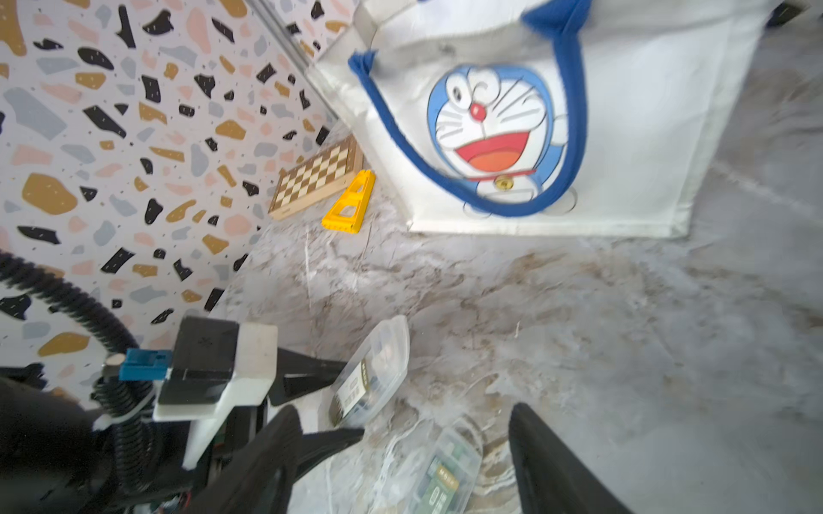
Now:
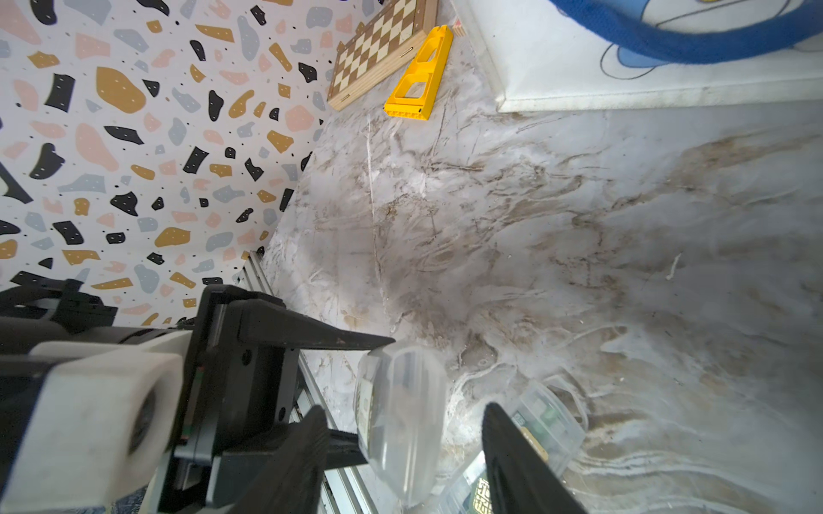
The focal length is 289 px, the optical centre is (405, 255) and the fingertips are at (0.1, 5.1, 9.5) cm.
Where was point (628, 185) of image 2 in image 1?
[488, 280]
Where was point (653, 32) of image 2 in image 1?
[481, 200]
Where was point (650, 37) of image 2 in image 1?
[481, 202]
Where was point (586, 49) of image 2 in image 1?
[454, 201]
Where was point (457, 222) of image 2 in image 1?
[383, 310]
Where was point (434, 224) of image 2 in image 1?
[364, 313]
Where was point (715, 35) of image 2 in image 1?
[508, 205]
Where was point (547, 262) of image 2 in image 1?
[447, 335]
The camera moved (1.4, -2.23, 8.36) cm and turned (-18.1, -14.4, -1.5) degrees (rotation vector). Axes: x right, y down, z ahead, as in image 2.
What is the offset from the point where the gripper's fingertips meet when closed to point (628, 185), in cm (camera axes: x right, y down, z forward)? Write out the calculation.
Same point in image 1: (488, 280)
Lens distortion: small
Without the rotation = (488, 280) rotated by (18.1, 14.4, 1.5) degrees = (579, 188)
Disparity in x = 579 - 628 = -49 px
Pixels from centre = 579 - 405 = 174 px
Depth = (focal length × move right - pixels from centre × move ahead) / disparity = (289 × 1.4 - 174 × 8.36) / (-49) = (404.6 - 1454.64) / (-49) = -1050.04 / (-49) = 21.4 cm
Right of the camera ≈ 16.6 cm
Down from the camera ≈ -4.8 cm
From the fingertips = (right, down, depth) - fingertips = (16.6, -4.8, 21.4) - (0.1, 5.1, 9.5) = (16.5, -9.9, 11.9) cm
Between the fingers? no
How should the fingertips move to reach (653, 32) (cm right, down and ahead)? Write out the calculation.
Same point in image 1: (481, 200)
Lens distortion: small
Without the rotation = (481, 200) rotated by (18.1, 14.4, 1.5) degrees = (586, 85)
Disparity in x = 586 - 653 = -67 px
Pixels from centre = 586 - 405 = 181 px
Depth = (focal length × move right - pixels from centre × move ahead) / disparity = (289 × 1.4 - 181 × 8.36) / (-67) = (404.6 - 1513.16) / (-67) = -1108.56 / (-67) = 16.5 cm
Right of the camera ≈ 14.3 cm
Down from the camera ≈ -11.9 cm
From the fingertips = (right, down, depth) - fingertips = (14.3, -11.9, 16.5) - (0.1, 5.1, 9.5) = (14.2, -17.0, 7.0) cm
Between the fingers? no
